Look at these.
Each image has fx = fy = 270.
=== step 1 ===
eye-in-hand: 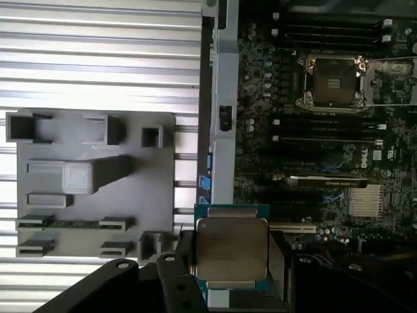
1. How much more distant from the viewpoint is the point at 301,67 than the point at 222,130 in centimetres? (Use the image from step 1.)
14.8 cm.
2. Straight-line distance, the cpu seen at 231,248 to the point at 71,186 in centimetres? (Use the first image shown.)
15.9 cm.
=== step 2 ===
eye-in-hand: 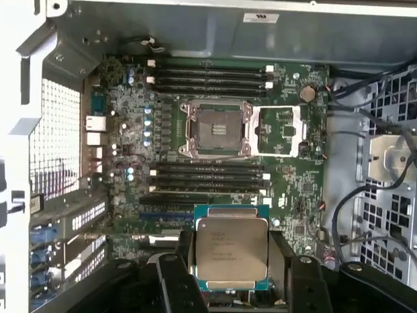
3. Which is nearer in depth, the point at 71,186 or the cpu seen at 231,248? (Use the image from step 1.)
The cpu seen at 231,248.
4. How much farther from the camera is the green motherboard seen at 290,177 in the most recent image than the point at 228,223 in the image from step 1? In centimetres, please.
19.8 cm.
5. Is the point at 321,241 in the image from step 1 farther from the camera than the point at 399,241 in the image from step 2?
Yes.
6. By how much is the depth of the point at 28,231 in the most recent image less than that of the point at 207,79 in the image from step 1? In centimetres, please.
15.5 cm.
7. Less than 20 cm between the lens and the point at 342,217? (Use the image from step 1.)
No.
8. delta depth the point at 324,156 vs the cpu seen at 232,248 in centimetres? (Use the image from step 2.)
18.1 cm.
